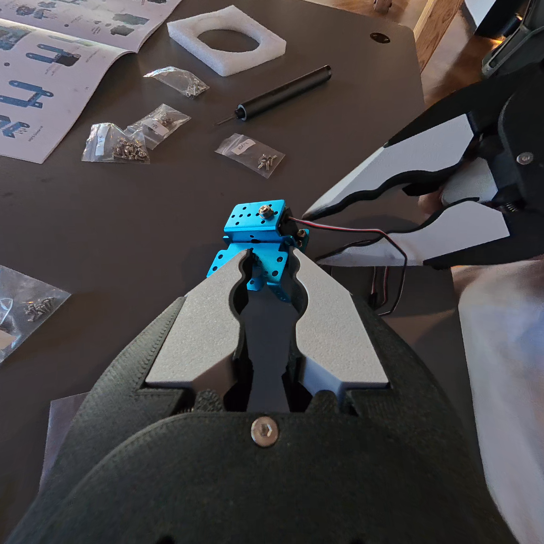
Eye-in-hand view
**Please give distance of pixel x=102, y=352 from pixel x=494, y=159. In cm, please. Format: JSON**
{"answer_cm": 26.4}

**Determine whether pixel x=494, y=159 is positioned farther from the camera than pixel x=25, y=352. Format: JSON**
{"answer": false}

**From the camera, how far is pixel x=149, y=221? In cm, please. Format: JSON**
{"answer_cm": 19.7}

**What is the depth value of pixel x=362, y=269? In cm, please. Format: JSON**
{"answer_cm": 20.1}

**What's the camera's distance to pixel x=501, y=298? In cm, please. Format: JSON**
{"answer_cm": 17.2}

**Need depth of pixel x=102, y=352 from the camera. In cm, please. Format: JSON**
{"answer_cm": 15.2}

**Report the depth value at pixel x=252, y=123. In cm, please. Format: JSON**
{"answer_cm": 26.4}

